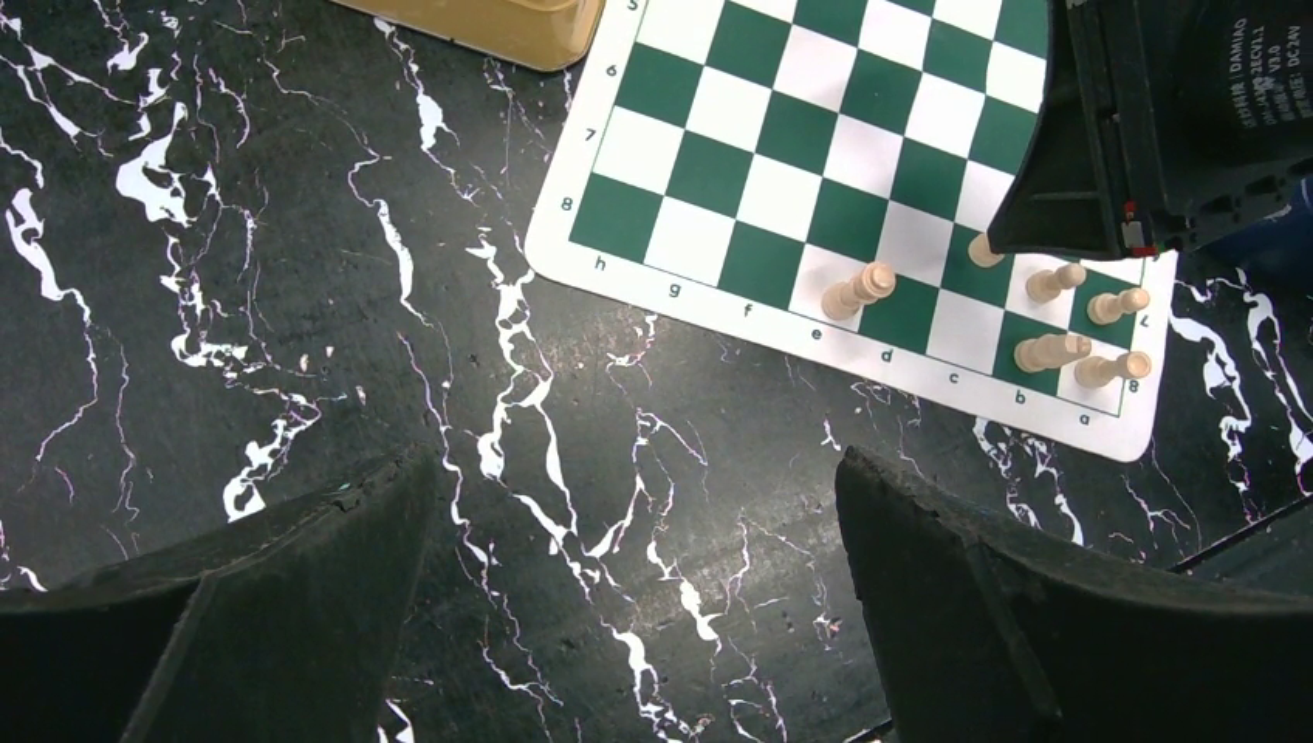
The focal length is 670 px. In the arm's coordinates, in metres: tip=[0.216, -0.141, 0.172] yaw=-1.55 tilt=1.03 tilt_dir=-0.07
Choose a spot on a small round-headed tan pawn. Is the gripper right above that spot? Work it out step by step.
Small round-headed tan pawn: pixel (867, 287)
Where the gripper would land: (587, 468)
Offset right in the image ≈ 0.117 m
Offset up in the image ≈ 0.077 m
Image right, in the arm's axes = (cos(yaw), sin(yaw)) = (cos(-1.55), sin(-1.55)) = (0.021, -1.000)
Image up, in the arm's axes = (-sin(yaw), cos(yaw)) = (1.000, 0.021)
Move = offset right × image right + offset up × image up = 0.117 × (0.021, -1.000) + 0.077 × (1.000, 0.021) = (0.079, -0.115) m
Target = tip + move = (0.216, -0.141) + (0.079, -0.115) = (0.295, -0.256) m
Length of the move = √(0.079² + (-0.115)²) = 0.140 m
Lined up (within 0.02 m)? 0.140 ≥ 0.02, so no
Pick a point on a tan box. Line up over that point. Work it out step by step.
Tan box: pixel (531, 31)
Where the gripper would land: (587, 468)
Offset right in the image ≈ -0.029 m
Offset up in the image ≈ 0.194 m
Image right, in the arm's axes = (cos(yaw), sin(yaw)) = (cos(-1.55), sin(-1.55)) = (0.021, -1.000)
Image up, in the arm's axes = (-sin(yaw), cos(yaw)) = (1.000, 0.021)
Move = offset right × image right + offset up × image up = -0.029 × (0.021, -1.000) + 0.194 × (1.000, 0.021) = (0.193, 0.033) m
Target = tip + move = (0.216, -0.141) + (0.193, 0.033) = (0.409, -0.108) m
Length of the move = √(0.193² + 0.033²) = 0.196 m
Lined up to begin with (within 0.02 m)? 0.196 ≥ 0.02, so no
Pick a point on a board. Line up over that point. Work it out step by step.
Board: pixel (795, 138)
Where the gripper would land: (587, 468)
Offset right in the image ≈ 0.103 m
Offset up in the image ≈ 0.166 m
Image right, in the arm's axes = (cos(yaw), sin(yaw)) = (cos(-1.55), sin(-1.55)) = (0.021, -1.000)
Image up, in the arm's axes = (-sin(yaw), cos(yaw)) = (1.000, 0.021)
Move = offset right × image right + offset up × image up = 0.103 × (0.021, -1.000) + 0.166 × (1.000, 0.021) = (0.168, -0.100) m
Target = tip + move = (0.216, -0.141) + (0.168, -0.100) = (0.384, -0.241) m
Length of the move = √(0.168² + (-0.100)²) = 0.196 m
Lined up to begin with (within 0.02 m)? 0.196 ≥ 0.02, so no
